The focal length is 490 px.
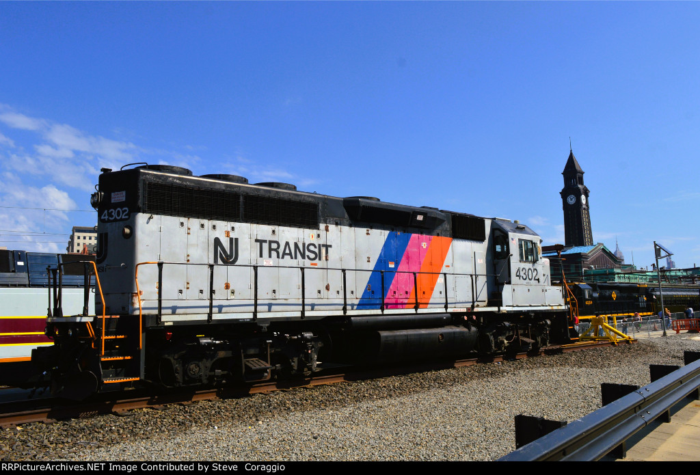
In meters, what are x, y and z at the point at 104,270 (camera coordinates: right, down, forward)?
(-4.39, 0.59, 8.74)

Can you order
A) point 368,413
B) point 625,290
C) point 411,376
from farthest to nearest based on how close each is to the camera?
point 625,290, point 411,376, point 368,413

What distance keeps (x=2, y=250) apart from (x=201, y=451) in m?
14.2

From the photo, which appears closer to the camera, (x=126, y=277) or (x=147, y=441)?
(x=147, y=441)

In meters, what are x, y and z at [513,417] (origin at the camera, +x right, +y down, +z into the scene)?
(2.32, 2.56, 6.95)

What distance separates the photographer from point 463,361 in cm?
1266

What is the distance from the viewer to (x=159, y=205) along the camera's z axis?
8727 millimetres

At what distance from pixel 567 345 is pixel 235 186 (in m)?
12.4

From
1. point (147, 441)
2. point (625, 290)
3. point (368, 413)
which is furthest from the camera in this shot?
point (625, 290)

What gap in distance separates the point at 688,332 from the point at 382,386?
22.2 m

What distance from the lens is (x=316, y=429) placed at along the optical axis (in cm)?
641

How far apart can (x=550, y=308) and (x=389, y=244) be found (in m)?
6.56

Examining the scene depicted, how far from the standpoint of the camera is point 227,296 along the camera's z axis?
9.21 metres

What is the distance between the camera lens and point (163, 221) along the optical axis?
8.73 meters

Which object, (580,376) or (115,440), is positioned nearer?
(115,440)

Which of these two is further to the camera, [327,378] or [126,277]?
[327,378]

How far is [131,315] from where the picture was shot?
797cm

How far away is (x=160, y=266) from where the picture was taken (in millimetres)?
8086

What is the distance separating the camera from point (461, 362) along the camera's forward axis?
1260 centimetres

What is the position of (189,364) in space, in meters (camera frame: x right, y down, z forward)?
(-2.76, 2.18, 8.35)

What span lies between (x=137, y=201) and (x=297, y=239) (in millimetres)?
3250

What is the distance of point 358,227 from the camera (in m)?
11.5

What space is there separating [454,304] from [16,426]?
31.9 feet
